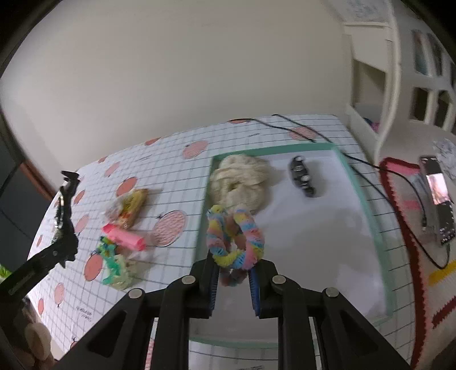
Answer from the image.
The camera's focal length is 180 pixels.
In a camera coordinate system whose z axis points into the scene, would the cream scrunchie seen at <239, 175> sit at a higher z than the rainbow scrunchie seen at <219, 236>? Yes.
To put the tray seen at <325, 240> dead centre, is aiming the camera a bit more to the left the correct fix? No.
